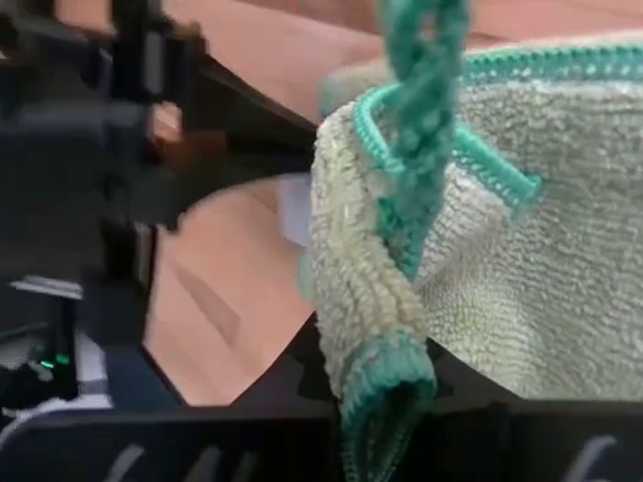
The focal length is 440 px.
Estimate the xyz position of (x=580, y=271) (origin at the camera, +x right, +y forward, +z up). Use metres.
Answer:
(0.076, 0.129, -0.009)

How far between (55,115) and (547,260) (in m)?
0.15

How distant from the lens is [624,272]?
12.1 centimetres

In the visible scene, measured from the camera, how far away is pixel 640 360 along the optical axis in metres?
0.12

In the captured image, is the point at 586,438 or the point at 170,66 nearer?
the point at 586,438

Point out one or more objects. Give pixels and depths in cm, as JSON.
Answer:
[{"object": "towel", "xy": [393, 382], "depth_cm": 6.7}]

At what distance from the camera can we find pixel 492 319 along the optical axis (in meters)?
0.15

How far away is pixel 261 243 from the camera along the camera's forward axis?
25.9cm

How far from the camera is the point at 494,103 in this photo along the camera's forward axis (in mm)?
131

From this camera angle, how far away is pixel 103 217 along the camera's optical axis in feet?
0.46

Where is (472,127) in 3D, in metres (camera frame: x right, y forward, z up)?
(0.047, 0.137, 0.035)

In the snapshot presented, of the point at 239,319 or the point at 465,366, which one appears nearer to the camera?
the point at 465,366

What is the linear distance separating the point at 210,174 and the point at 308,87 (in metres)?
0.08

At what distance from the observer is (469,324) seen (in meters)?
0.15

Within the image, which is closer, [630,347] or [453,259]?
[630,347]

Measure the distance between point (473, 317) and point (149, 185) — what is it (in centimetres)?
11.9

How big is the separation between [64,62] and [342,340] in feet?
0.40

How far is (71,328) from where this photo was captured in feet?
2.11
